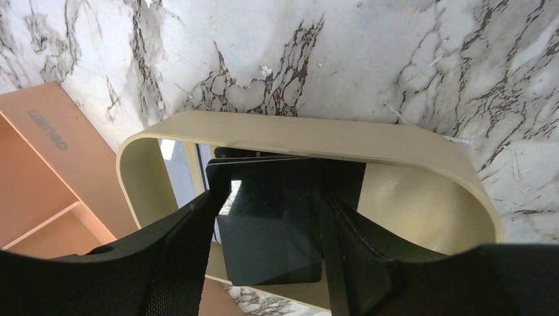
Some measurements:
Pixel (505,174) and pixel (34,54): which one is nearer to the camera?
pixel (505,174)
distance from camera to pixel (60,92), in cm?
20.8 centimeters
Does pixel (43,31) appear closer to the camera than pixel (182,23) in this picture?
no
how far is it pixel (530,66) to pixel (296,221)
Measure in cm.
11.6 centimeters
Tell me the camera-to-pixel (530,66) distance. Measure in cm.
11.0 centimeters
